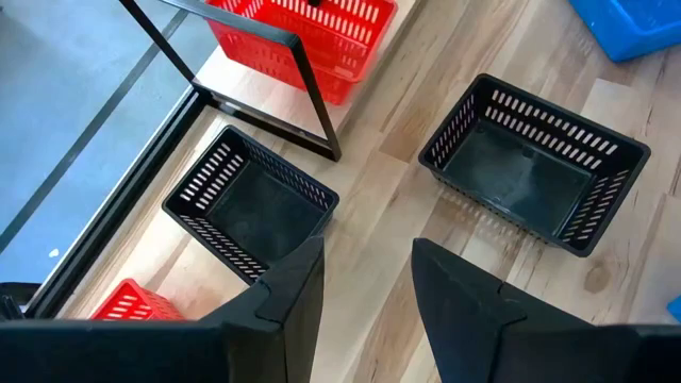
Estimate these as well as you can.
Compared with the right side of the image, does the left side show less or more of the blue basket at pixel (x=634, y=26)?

less

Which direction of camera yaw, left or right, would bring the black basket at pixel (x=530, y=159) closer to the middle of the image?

right

